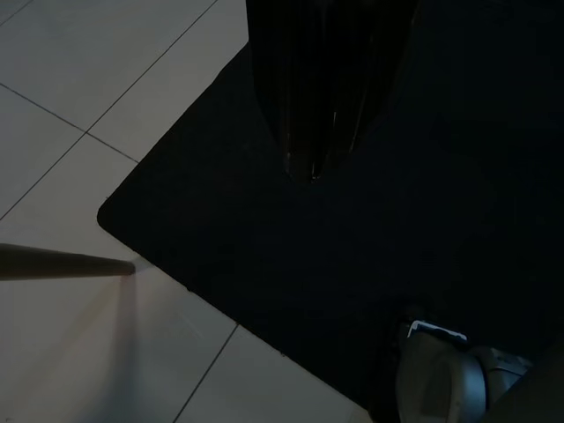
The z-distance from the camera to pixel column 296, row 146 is 0.08 m.
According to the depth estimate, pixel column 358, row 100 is 0.07 m from the camera.
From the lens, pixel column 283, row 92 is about 0.07 m away.
